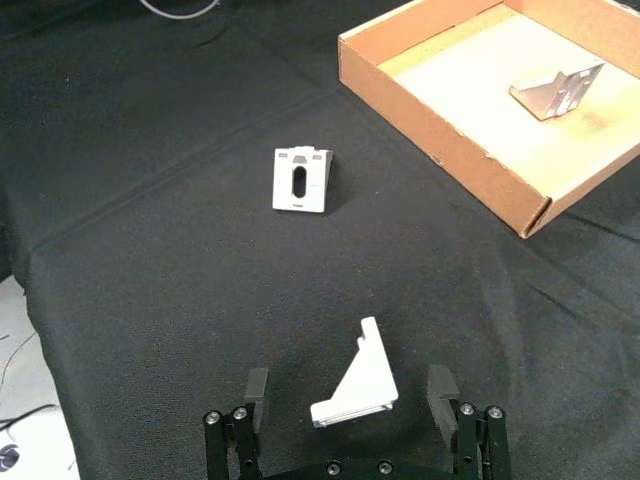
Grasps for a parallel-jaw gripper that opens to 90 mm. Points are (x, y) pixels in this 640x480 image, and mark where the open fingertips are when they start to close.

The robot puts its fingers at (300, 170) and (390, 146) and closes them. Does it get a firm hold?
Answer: No

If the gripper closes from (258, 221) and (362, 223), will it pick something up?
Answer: No

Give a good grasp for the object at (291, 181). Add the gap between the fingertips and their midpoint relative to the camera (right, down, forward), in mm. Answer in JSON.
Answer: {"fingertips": [[261, 183], [342, 189]], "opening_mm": 56, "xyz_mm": [-12, -37, 271]}

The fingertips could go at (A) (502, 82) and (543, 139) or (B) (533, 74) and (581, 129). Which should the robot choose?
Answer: B

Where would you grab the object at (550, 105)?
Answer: [[512, 96], [599, 98]]

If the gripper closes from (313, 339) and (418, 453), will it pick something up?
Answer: Yes

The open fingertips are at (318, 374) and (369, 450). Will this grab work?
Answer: Yes

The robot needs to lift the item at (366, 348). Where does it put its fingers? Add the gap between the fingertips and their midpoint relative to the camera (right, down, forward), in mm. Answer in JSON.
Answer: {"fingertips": [[315, 376], [412, 385]], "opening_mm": 49, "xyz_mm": [23, 72, 203]}

